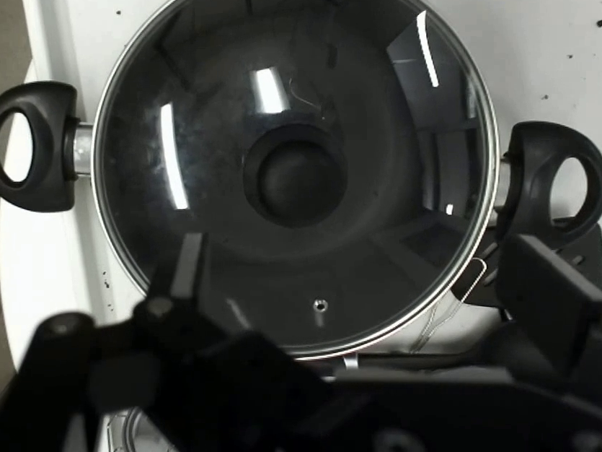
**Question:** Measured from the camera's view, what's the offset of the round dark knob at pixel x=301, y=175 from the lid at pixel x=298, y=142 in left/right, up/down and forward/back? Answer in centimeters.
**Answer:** 0.1 centimetres to the right, 1.7 centimetres down, 0.3 centimetres back

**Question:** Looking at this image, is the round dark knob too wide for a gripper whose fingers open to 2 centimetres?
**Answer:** yes

